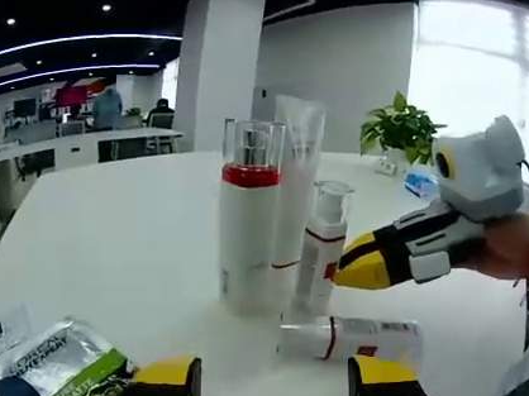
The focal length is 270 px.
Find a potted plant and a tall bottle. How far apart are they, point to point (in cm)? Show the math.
Potted plant: pixel (403, 130), depth ≈ 97.3 cm
Tall bottle: pixel (253, 143), depth ≈ 18.3 cm
Offset across the image ≈ 69.0 cm
Depth offset = 97.3 - 18.3 = 79.0 cm
Straight-line distance = sqrt(offset across the image^2 + depth offset^2) = sqrt(69.0^2 + 79.0^2) = 104.9 cm
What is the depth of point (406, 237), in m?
0.225
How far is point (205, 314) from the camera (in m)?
0.226
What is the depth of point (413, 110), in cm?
99.5
